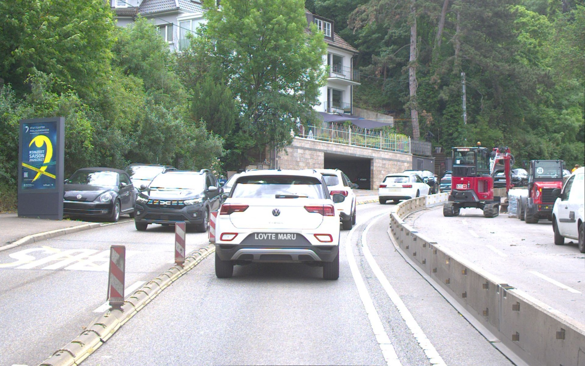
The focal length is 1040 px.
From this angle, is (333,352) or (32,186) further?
(32,186)

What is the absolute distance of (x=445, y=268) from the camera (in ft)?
47.7

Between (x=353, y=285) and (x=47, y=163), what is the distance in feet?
48.7

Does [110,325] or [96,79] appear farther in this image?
[96,79]

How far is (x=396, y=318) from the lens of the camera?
1112 centimetres

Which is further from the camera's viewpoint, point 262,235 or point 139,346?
point 262,235

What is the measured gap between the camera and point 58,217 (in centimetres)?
2674

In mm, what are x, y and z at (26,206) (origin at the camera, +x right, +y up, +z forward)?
(-7745, -782, 30623)

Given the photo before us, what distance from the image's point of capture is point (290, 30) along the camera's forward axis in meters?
57.0

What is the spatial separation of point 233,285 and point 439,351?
5402 millimetres

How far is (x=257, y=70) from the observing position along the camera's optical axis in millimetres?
56289

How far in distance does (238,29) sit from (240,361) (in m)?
49.7

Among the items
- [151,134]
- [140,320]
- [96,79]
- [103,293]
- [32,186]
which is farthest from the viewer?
[151,134]

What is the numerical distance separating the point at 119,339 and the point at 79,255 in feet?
29.3

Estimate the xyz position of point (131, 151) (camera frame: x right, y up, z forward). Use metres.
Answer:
(-5.95, 1.03, 39.08)

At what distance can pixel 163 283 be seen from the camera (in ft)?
42.9

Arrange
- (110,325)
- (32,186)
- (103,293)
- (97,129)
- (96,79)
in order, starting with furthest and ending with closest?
(96,79) → (97,129) → (32,186) → (103,293) → (110,325)

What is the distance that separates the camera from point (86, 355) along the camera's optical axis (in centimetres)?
824

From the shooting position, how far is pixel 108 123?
3546 centimetres

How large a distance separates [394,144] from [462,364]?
212ft

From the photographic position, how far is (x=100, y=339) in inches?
351

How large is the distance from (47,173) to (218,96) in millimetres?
23605

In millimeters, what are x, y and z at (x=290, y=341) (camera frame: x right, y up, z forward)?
(-3, -1471, 9567)
